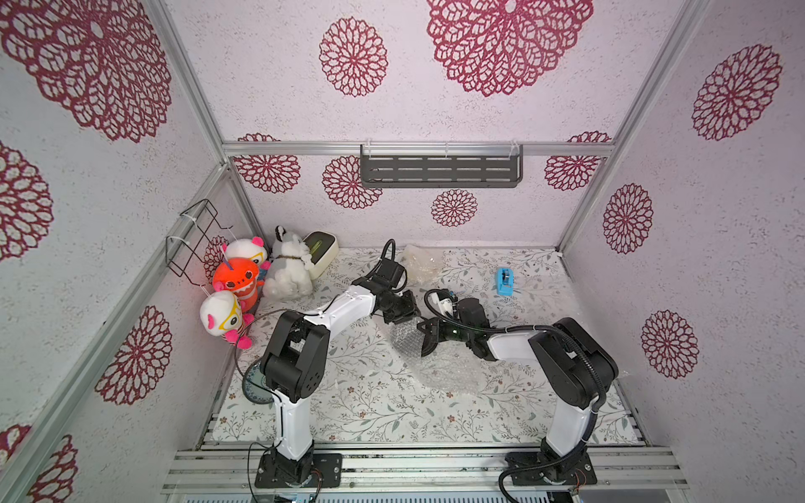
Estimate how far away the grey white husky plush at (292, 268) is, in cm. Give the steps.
Endpoints: (285, 298), (298, 237)
Physical size ≈ 20.8 cm
Apparent size = √((298 - 285)² + (298 - 237)²) = 62 px
Focal length ≈ 310 px
Depth = focal length · physical size / apparent size = 310 · 20.8 / 62 = 104.0 cm
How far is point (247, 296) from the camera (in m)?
0.954
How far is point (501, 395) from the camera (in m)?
0.878
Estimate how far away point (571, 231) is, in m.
1.199
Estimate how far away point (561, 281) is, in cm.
114.5
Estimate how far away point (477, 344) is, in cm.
76.7
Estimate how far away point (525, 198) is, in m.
1.122
